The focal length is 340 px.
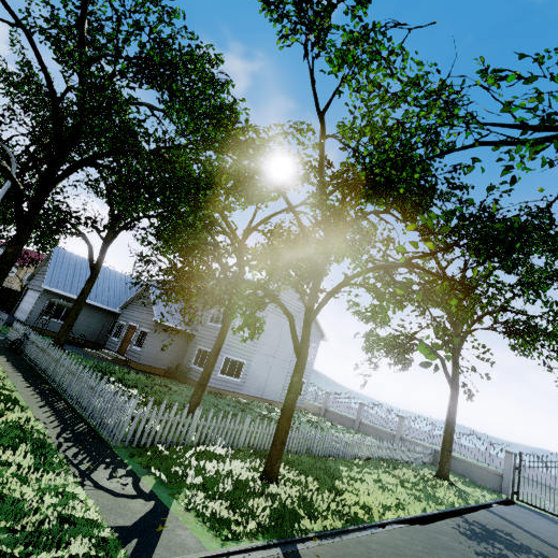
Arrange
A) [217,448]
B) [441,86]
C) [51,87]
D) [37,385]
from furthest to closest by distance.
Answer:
[51,87] → [37,385] → [217,448] → [441,86]

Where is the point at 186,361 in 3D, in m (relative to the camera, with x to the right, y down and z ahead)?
(-6.40, 5.72, 25.20)

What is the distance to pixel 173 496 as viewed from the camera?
710 cm

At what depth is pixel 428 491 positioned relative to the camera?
564 inches

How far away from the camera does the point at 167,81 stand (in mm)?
13294

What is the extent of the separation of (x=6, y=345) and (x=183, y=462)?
14.6m

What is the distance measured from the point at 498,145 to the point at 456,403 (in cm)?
1805

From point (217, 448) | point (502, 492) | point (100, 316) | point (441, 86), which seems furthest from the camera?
point (100, 316)

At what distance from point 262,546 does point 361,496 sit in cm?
549

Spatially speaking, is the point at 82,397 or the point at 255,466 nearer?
the point at 255,466

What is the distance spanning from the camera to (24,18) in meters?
13.0

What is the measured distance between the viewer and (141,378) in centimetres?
1946

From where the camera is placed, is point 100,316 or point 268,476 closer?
point 268,476

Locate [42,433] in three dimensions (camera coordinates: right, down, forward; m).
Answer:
(-5.19, 3.38, 8.23)

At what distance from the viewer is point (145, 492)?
6.93 m

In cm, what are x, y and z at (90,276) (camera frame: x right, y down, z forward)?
(-1124, -23, 2151)

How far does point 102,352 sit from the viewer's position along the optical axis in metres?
25.3

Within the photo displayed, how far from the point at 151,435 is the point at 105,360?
1603cm

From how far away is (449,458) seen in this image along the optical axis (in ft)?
60.0

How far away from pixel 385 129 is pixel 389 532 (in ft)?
31.4

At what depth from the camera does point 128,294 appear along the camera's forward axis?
32132 millimetres

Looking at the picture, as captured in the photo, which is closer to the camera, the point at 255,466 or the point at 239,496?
the point at 239,496

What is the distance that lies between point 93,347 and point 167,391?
1466cm
